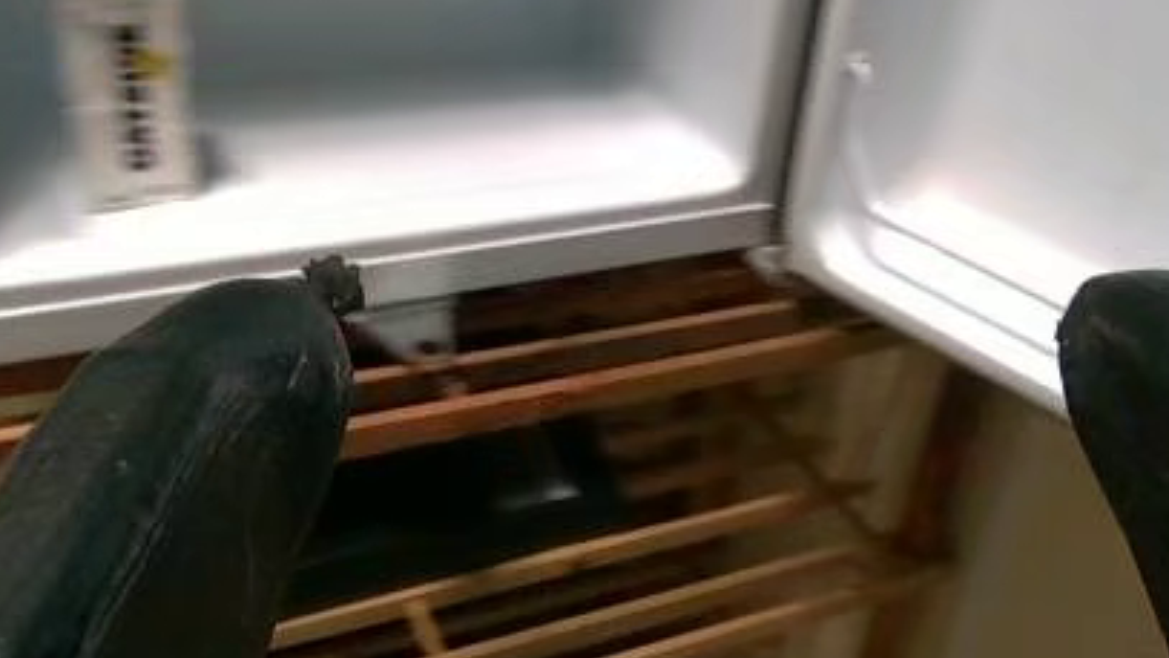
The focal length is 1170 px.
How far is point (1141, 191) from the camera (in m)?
0.39
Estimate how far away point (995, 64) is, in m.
0.42
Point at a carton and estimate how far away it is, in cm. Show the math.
Position in the image: (124, 76)
Opposite edges: (65, 89), (187, 69)
Size in pixels = √((187 − 65)² + (89 − 69)²) = 124 px
Actual size ≈ 4.5 cm
Distance from the camera = focal length × actual size / size in pixels = 1170 × 4.5 / 124 = 42.5 cm
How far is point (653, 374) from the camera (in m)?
0.47
